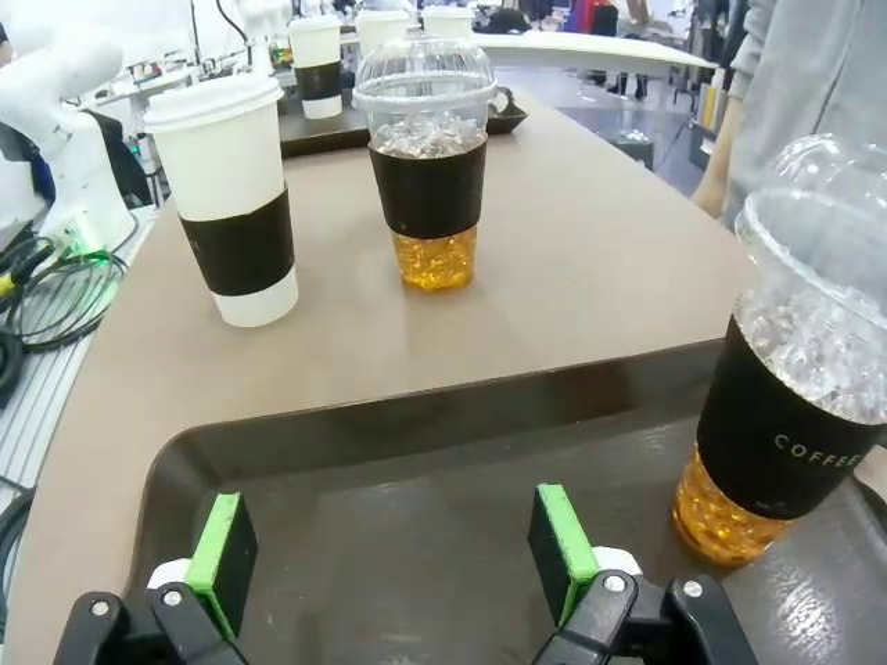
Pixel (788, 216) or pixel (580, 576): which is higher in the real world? Of pixel (788, 216) and pixel (580, 576), pixel (788, 216) is higher.
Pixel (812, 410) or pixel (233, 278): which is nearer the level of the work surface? The one that's lower is pixel (233, 278).
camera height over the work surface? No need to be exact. The camera is 206 mm above the work surface.
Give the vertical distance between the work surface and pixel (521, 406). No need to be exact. Relative to the work surface, the height of pixel (521, 406) is 17 mm.
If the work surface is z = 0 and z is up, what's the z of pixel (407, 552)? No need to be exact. Measured up from the work surface, pixel (407, 552) is at 0 mm.
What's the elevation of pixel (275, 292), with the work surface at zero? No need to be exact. Pixel (275, 292) is 21 mm above the work surface.
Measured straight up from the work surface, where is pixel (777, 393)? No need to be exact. Measured up from the work surface, pixel (777, 393) is at 110 mm.
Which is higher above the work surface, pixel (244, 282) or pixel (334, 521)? Of pixel (244, 282) and pixel (334, 521), pixel (244, 282) is higher.
